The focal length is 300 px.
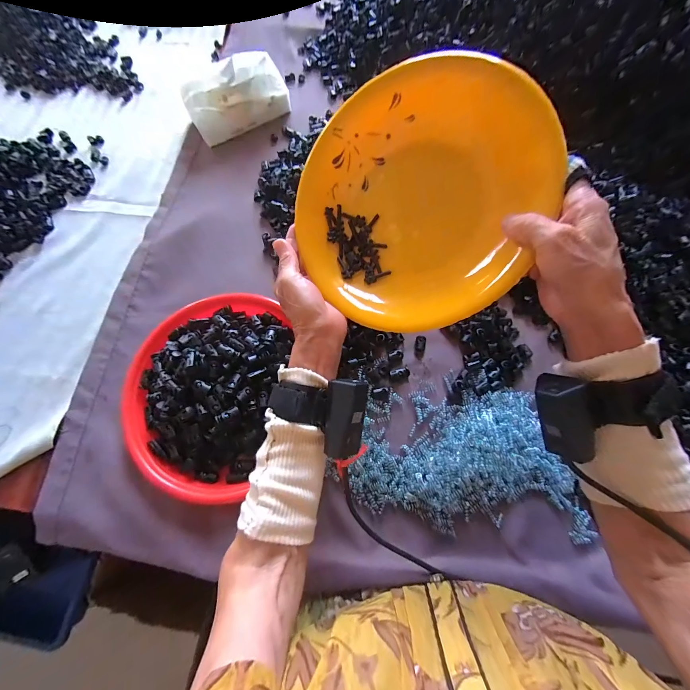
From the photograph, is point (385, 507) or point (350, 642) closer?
point (350, 642)

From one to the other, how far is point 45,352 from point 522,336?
0.67 meters

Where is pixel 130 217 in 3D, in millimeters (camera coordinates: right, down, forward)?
(-353, -211, 489)

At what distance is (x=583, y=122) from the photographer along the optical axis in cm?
47.1

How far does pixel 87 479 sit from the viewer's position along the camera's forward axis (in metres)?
0.38

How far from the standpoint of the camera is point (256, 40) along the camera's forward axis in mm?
604

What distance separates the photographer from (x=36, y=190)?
493mm

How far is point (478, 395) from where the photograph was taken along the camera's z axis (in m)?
0.39

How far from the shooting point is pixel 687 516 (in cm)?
21.8

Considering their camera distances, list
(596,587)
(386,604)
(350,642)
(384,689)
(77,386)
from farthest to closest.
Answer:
(77,386), (596,587), (386,604), (350,642), (384,689)

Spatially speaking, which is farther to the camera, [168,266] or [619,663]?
[168,266]

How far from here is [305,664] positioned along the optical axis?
209 millimetres

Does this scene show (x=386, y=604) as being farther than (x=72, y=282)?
No

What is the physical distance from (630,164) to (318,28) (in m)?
0.63

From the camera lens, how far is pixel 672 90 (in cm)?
43.5

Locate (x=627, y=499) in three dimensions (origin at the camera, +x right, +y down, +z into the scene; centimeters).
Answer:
(22.3, 12.2, 23.4)

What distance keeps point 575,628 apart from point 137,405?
479mm

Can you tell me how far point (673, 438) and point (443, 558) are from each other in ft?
0.81

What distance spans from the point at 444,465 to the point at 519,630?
0.15 meters

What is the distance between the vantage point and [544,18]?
0.46 meters

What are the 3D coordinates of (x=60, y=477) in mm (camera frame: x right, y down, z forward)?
(-353, 165, 369)

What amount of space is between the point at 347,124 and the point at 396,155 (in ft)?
0.20

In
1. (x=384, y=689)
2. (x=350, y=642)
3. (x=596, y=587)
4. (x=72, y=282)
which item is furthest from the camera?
(x=72, y=282)
